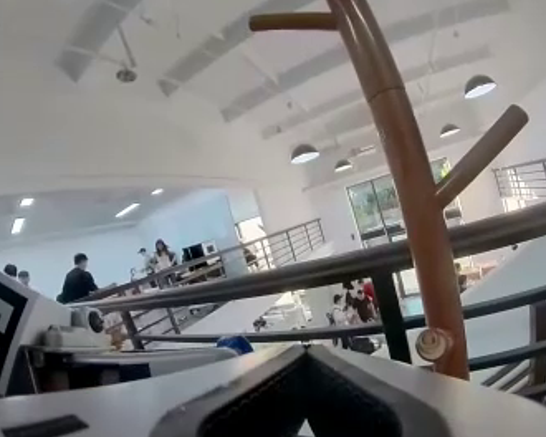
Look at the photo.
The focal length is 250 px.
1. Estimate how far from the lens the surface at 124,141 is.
327.3 centimetres
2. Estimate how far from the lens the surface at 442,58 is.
360.7 centimetres
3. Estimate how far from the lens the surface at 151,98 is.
355.0 centimetres
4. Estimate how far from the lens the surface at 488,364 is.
47.2 centimetres
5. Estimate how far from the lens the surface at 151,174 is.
358.1 centimetres
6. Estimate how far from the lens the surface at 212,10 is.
240.0 centimetres
